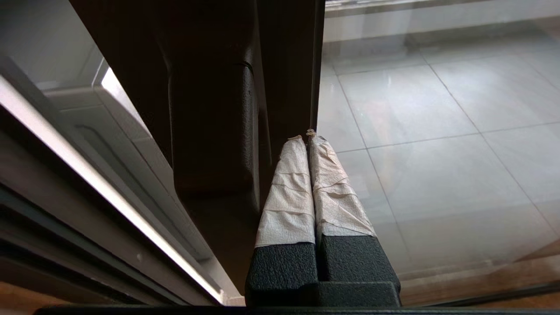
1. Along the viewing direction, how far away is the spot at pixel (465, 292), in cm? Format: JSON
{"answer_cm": 104}
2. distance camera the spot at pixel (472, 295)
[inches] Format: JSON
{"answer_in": 41}
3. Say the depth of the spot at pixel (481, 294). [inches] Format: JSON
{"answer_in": 41}
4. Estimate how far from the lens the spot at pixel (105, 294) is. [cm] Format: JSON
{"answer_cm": 35}
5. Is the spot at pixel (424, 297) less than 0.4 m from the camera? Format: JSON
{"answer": false}
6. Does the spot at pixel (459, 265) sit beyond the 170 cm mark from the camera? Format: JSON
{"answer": false}
